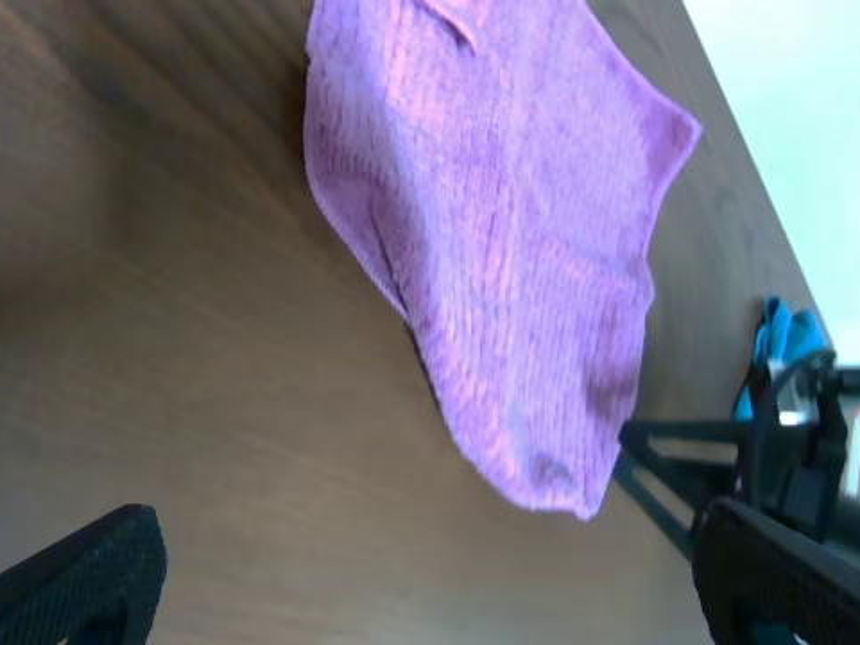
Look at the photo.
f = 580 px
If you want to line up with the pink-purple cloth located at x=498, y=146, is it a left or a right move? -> right
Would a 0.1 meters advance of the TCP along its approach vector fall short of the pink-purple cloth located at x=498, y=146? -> yes
